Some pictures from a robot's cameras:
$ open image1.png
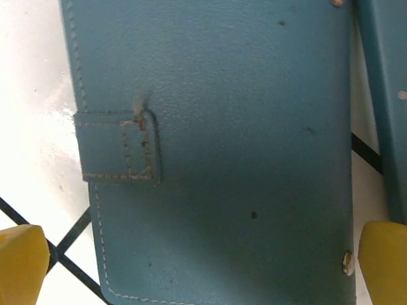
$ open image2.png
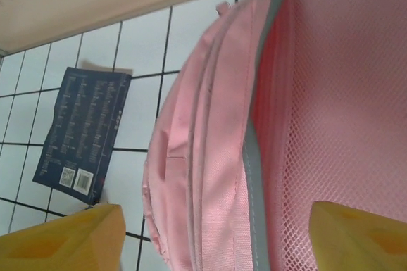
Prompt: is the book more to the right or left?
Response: left

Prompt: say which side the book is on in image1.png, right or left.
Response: right

